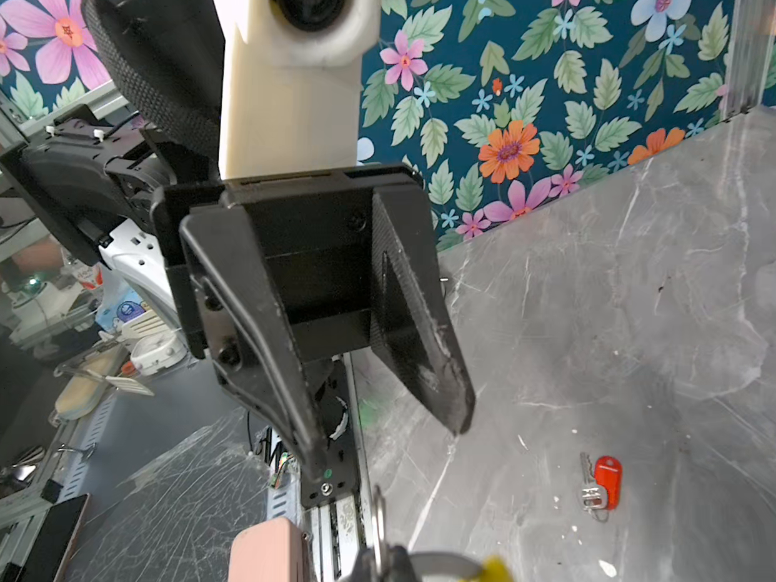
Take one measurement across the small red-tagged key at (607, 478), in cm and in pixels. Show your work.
Real size ≈ 4.5 cm
Opposite edges: (607, 456), (607, 509)
Size in pixels = 509 - 456 = 53 px
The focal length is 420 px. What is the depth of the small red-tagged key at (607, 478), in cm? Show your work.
Distance from the camera = focal length × real size / size in pixels = 420 × 4.5 / 53 = 35.7 cm
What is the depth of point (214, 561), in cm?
47.0
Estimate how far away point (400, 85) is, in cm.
62.7
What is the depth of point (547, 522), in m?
0.377
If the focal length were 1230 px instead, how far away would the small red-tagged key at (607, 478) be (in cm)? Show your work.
Distance from the camera = focal length × real size / size in pixels = 1230 × 4.5 / 53 = 104.4 cm
